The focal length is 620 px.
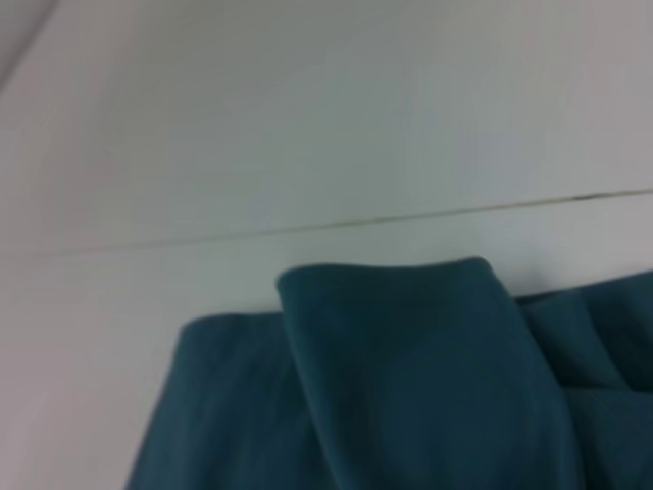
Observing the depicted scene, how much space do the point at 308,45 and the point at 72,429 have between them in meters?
0.337

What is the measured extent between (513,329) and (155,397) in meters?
0.222

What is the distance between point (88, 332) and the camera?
43.3 centimetres

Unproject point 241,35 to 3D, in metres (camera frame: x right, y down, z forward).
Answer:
(-0.085, -0.196, 0.577)

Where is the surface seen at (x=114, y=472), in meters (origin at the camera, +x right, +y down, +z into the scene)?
(-0.122, 0.126, 0.350)

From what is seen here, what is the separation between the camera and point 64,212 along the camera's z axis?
1.779 ft

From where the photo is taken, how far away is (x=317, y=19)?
52.7cm

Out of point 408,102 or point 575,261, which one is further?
point 408,102

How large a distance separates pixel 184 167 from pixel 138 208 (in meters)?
0.048

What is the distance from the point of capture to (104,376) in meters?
0.399

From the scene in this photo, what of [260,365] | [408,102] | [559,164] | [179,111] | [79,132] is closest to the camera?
[260,365]

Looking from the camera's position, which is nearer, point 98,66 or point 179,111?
point 179,111

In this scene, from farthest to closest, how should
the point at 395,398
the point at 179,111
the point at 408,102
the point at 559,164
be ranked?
the point at 179,111
the point at 408,102
the point at 559,164
the point at 395,398

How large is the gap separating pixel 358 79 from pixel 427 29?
0.060 meters

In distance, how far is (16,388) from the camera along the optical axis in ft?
1.430

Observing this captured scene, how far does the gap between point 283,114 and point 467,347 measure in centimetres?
28.5

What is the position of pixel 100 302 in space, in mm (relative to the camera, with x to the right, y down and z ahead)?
(-166, 40, 445)

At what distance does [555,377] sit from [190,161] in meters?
0.348

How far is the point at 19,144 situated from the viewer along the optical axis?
0.674 metres

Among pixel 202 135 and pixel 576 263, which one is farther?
pixel 202 135

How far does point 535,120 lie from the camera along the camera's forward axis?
351 mm

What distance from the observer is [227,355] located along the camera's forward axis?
304 mm

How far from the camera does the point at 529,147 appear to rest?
34.2cm
